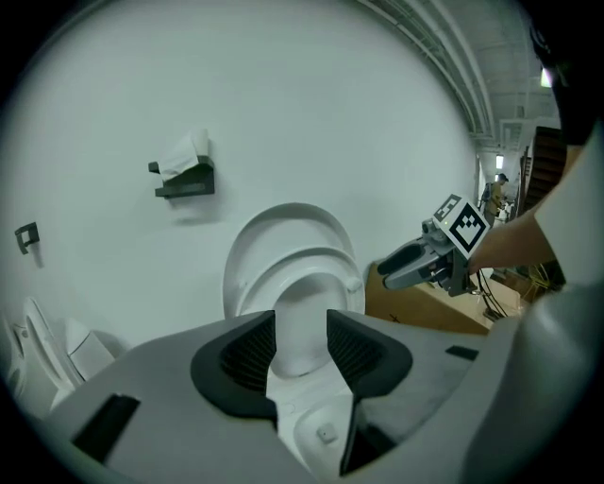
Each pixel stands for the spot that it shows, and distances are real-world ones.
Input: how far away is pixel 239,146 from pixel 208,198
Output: 19.2 cm or so.
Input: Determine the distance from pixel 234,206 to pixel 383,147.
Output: Just about 73.7 cm.
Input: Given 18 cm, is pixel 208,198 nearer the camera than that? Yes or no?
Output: no
